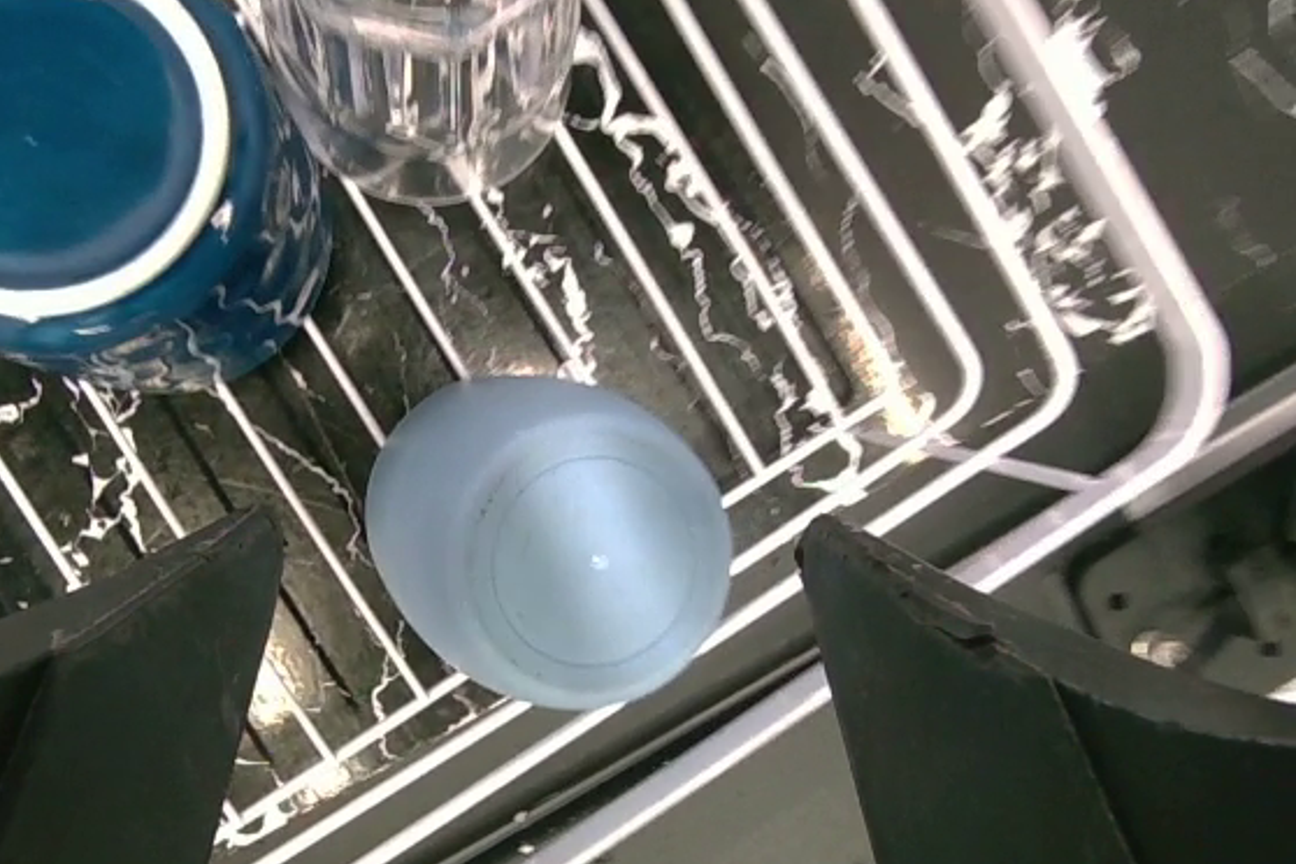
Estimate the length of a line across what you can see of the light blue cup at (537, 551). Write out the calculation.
Physical size ≈ 5.6 cm
Edge pixels: (454, 663), (642, 412)
Apparent size = √((642 - 454)² + (663 - 412)²) = 314 px
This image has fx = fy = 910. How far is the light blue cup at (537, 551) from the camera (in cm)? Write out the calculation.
Distance from the camera = focal length · physical size / apparent size = 910 · 5.6 / 314 = 16.2 cm
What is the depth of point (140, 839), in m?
0.100
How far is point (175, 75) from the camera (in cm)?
16.6
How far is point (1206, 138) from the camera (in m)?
0.305
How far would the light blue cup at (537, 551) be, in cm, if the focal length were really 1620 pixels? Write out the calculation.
Distance from the camera = focal length · physical size / apparent size = 1620 · 5.6 / 314 = 28.9 cm
